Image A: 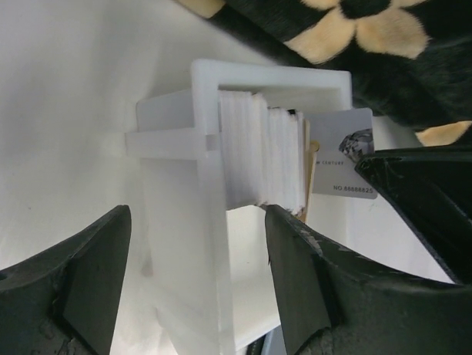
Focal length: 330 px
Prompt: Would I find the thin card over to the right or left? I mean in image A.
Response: right

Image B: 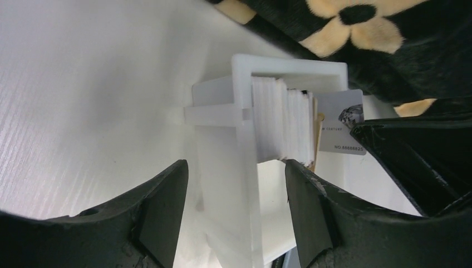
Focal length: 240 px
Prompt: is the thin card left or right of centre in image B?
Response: right

